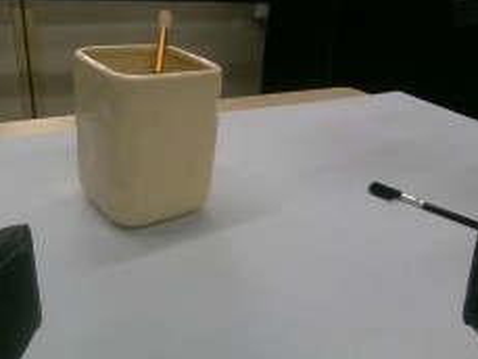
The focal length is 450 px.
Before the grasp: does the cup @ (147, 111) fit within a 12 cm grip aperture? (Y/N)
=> Y
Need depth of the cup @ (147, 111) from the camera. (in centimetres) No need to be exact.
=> Around 27 cm.
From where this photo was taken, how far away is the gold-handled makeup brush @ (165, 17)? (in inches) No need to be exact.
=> About 13 in from the camera.
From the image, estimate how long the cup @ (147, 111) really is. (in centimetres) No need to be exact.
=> Roughly 14 cm.
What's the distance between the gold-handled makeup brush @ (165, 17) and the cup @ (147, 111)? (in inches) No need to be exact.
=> Roughly 4 in.
